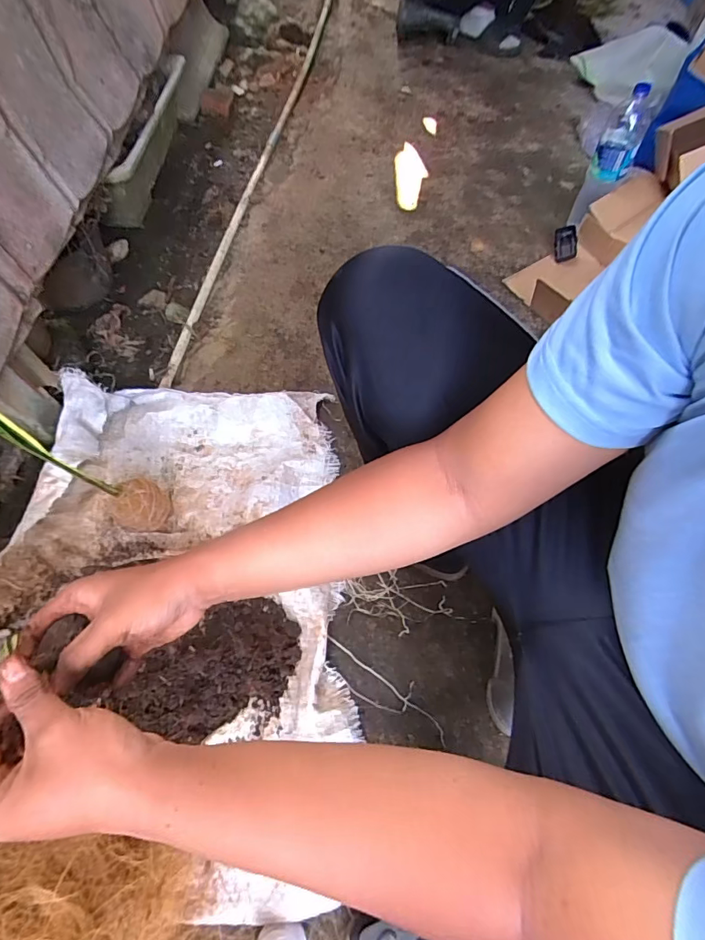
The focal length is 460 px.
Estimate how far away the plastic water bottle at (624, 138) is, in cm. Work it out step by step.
Edge pixels: (643, 81), (603, 182)
Real span ≈ 23.1 cm
Span in the image = √((643 - 603)² + (182 - 81)²) = 109 px
Depth = focal length · real span / span in the image = 460 · 23.1 / 109 = 97.5 cm
